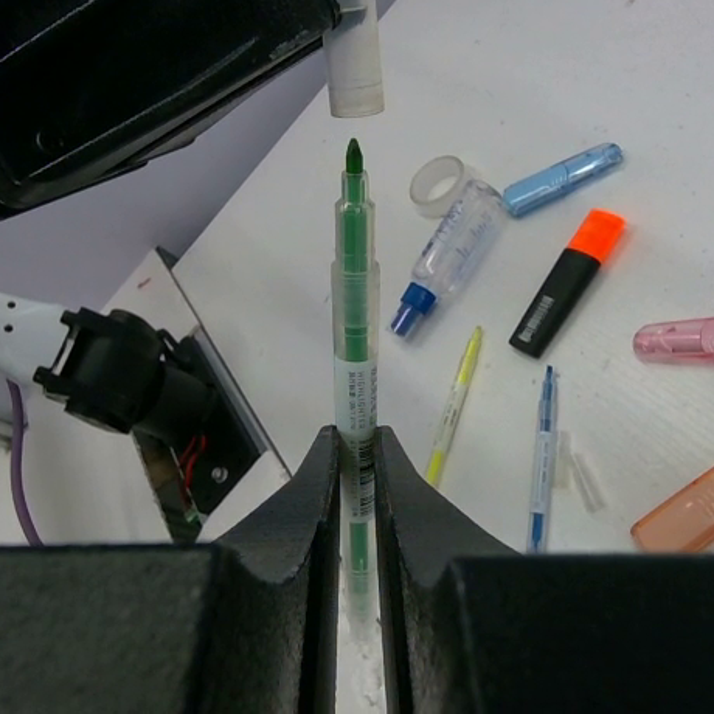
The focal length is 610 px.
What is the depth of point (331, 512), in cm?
9.1
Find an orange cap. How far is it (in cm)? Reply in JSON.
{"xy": [599, 232], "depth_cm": 38.9}
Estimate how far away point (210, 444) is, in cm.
53.0
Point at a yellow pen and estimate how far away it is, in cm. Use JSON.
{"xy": [466, 371], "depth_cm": 41.5}
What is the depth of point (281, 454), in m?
0.49
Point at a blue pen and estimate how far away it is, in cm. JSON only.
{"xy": [559, 179], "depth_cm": 42.8}
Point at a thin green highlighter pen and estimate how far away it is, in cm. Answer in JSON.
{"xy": [356, 267], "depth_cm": 10.7}
